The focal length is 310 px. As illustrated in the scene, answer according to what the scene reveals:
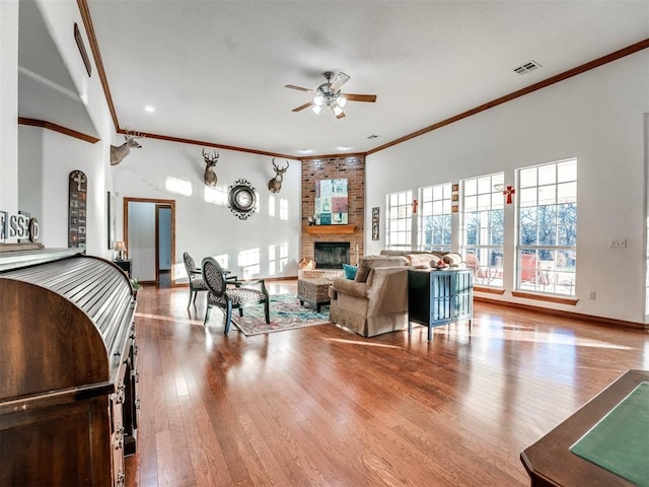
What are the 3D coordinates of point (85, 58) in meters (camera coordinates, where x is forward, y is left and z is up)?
(3.26, 2.49, 1.93)

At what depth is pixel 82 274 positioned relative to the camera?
1273 millimetres

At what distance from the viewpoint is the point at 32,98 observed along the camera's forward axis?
3209 millimetres

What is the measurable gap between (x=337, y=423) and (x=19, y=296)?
1.75 metres

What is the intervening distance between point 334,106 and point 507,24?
2.20 meters

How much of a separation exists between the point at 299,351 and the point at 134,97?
4.92 meters

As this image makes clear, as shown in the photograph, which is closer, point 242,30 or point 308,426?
point 308,426

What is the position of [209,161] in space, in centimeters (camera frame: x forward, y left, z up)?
(732, 269, 191)

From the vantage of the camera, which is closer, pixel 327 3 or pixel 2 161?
pixel 2 161

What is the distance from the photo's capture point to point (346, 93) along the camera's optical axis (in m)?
4.66

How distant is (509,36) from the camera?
3611 millimetres

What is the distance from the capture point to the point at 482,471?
5.01 feet

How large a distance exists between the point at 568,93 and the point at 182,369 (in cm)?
602

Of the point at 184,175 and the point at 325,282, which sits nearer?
the point at 325,282

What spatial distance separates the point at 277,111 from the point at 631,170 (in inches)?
207

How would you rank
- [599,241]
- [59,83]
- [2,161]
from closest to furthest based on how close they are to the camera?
[2,161], [59,83], [599,241]

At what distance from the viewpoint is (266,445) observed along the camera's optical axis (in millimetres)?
1719

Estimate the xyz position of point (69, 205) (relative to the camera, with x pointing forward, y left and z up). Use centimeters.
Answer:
(411, 334, 50)

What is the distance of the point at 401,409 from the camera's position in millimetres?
2084

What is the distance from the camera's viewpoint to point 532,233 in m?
5.02

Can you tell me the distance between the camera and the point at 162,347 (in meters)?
3.26

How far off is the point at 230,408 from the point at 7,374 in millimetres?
1642

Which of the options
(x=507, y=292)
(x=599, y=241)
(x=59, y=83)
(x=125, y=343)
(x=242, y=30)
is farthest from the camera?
(x=507, y=292)
